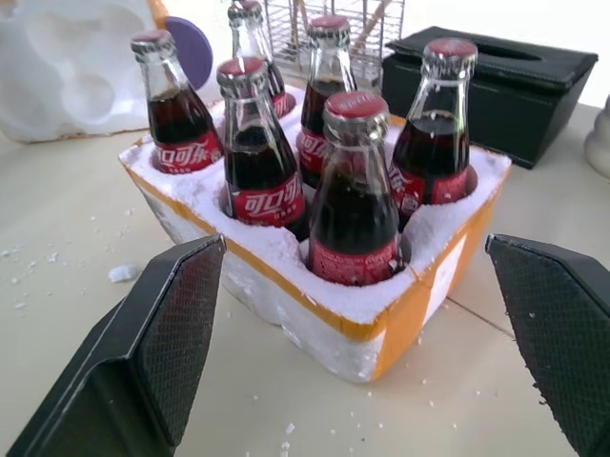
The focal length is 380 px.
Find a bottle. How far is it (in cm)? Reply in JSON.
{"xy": [183, 130], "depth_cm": 27.3}
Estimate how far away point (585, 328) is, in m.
0.066
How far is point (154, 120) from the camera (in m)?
0.269
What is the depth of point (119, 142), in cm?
53.4
